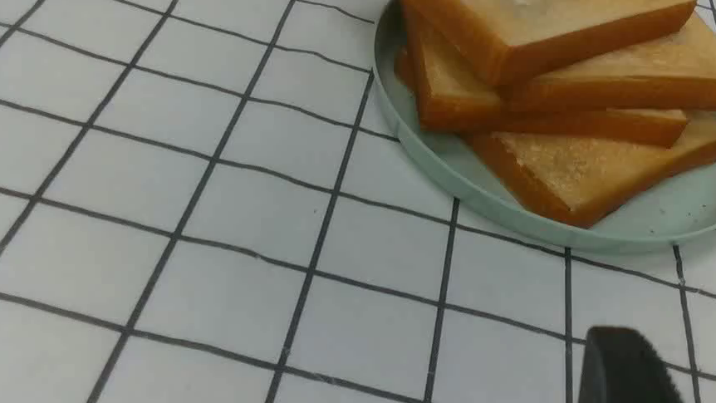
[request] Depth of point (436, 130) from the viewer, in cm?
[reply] 29.8 centimetres
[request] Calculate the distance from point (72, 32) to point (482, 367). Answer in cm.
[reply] 21.5 centimetres
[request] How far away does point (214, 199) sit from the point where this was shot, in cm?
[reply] 27.4 centimetres
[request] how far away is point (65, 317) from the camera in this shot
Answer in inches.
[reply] 9.2 inches
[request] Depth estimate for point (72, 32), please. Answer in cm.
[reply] 32.0 centimetres
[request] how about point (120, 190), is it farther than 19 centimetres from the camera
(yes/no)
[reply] yes
